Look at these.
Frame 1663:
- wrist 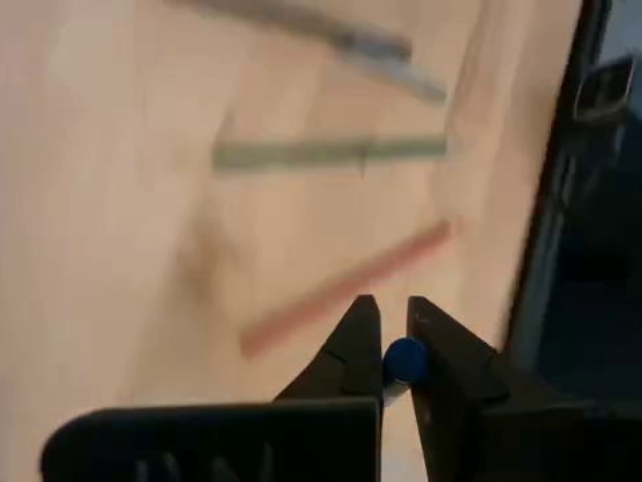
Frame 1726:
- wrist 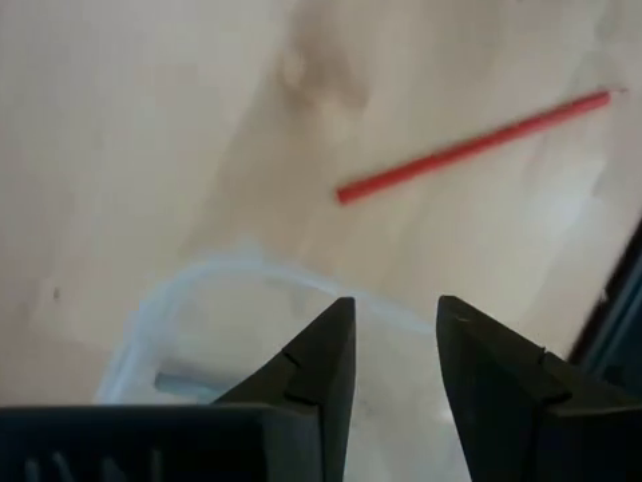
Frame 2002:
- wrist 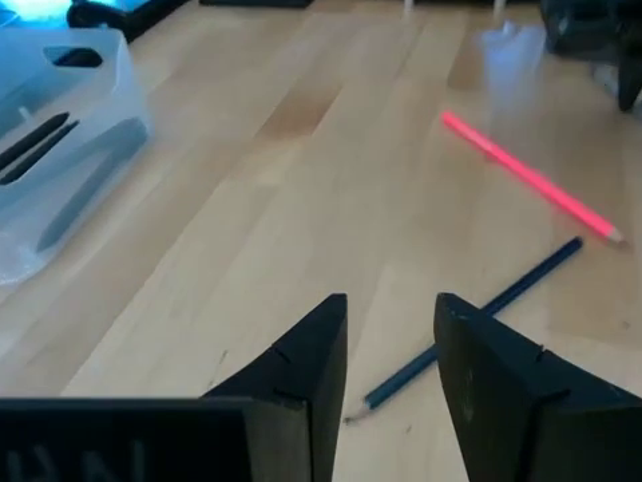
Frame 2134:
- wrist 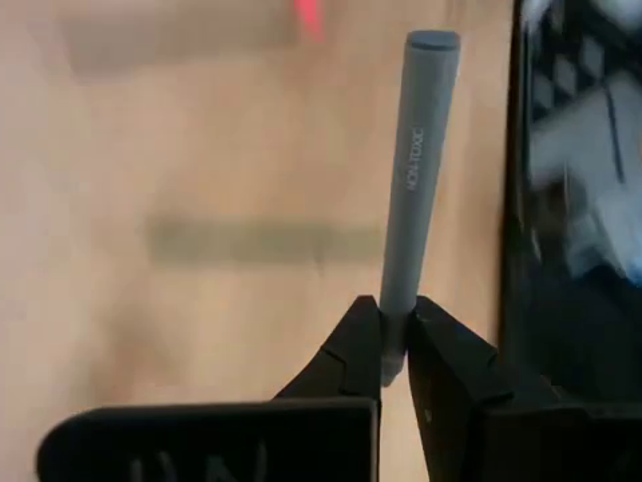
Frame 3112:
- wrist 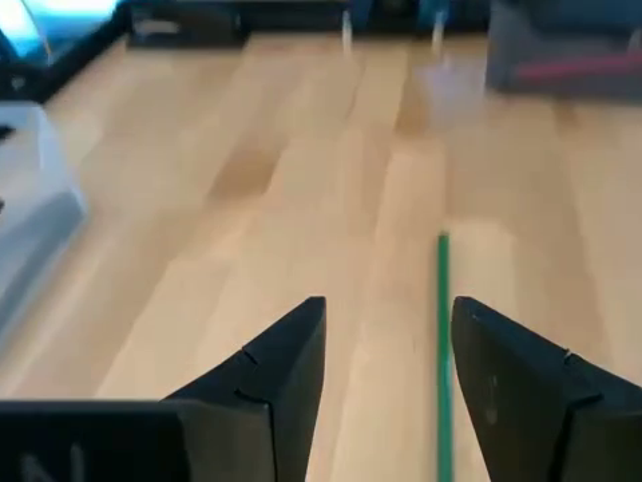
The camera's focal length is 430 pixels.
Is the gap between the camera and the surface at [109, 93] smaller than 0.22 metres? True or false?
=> False.
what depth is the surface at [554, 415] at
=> Depth: 0.058 metres.
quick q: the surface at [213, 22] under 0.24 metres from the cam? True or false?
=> False.
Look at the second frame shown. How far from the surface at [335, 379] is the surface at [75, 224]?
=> My estimate is 0.157 metres.
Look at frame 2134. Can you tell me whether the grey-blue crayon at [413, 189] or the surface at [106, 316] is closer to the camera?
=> The grey-blue crayon at [413, 189] is nearer.
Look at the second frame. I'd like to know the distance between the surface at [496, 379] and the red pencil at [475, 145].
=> Just about 0.172 metres.
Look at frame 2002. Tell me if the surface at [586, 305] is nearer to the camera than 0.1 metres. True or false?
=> False.
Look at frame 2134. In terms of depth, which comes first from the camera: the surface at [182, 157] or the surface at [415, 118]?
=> It's the surface at [415, 118].
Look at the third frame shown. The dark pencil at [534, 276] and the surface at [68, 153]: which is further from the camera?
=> I think the surface at [68, 153].
